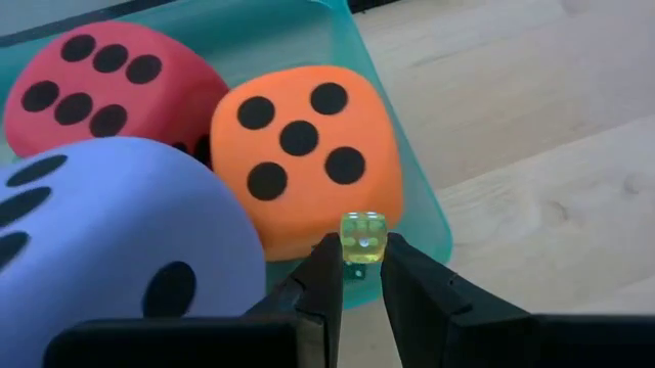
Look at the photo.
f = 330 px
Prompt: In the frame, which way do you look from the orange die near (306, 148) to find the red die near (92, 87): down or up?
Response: up

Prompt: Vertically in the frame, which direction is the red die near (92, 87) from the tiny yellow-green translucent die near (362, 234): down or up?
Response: up

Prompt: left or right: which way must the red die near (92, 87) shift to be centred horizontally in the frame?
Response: right

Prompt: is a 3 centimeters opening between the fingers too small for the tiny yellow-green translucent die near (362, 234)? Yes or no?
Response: no

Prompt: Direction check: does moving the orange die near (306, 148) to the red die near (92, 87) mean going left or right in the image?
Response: left

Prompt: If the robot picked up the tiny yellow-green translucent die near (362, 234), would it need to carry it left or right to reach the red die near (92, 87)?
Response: left

